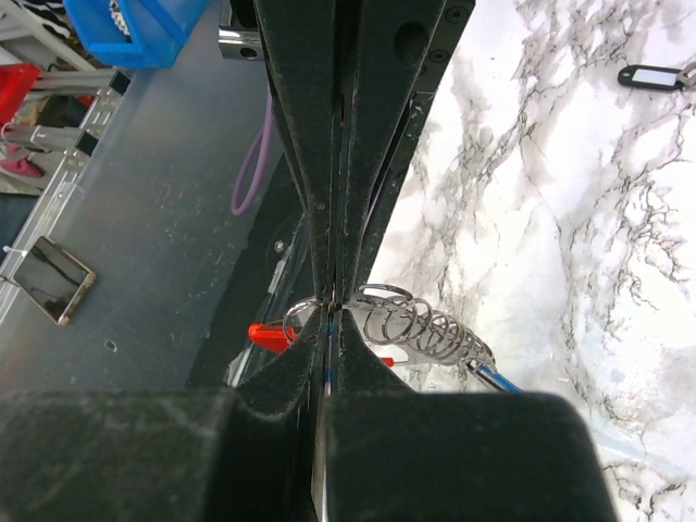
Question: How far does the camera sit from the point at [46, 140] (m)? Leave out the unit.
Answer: 0.705

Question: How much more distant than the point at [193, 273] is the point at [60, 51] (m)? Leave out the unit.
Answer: 1.154

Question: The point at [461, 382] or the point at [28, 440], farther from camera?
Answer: point at [461, 382]

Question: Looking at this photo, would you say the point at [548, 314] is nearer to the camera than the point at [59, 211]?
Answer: yes

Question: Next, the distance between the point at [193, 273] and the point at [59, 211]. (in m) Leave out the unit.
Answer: 0.334

